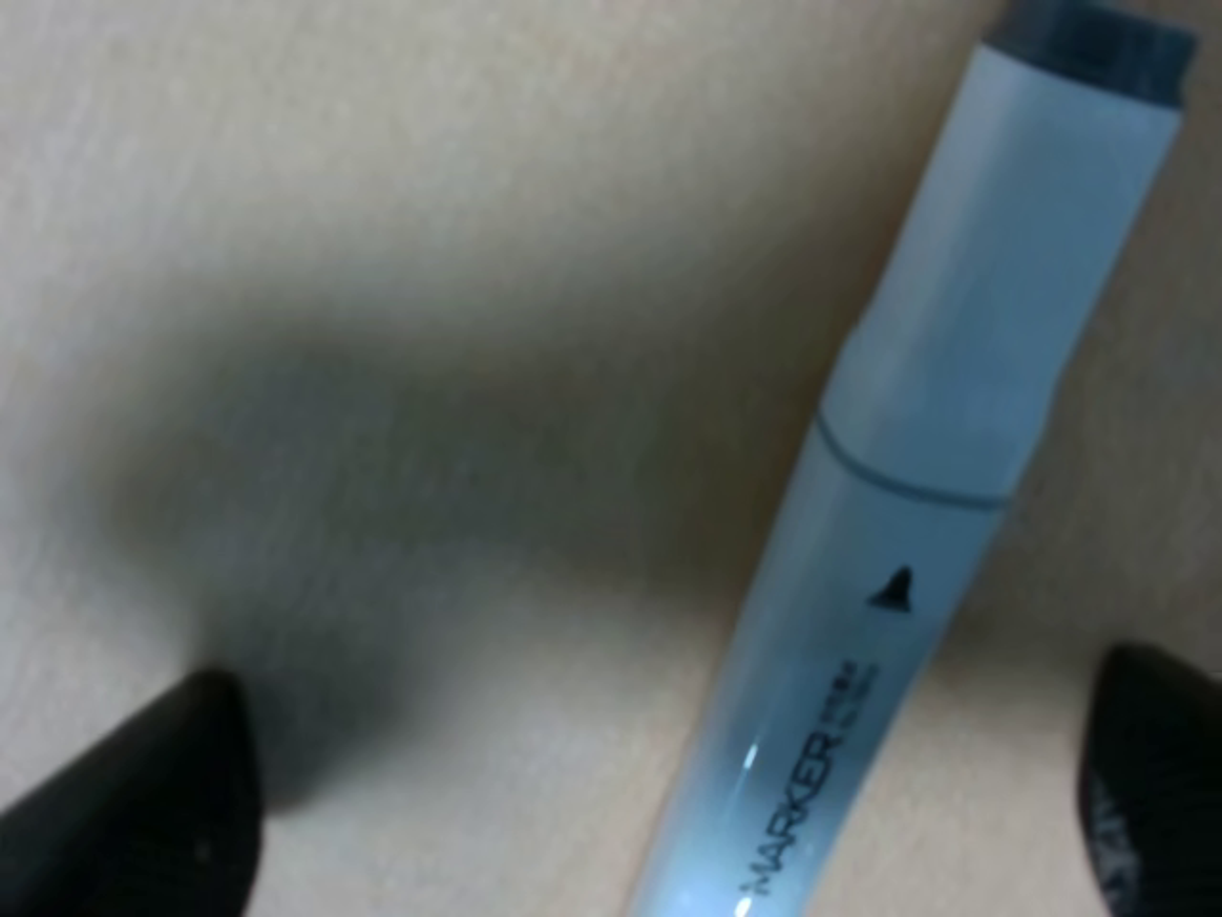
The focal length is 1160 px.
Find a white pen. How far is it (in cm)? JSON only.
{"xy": [1062, 125], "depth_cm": 8.3}
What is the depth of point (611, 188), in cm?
9.4
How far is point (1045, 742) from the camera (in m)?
0.124
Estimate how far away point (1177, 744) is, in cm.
10.1
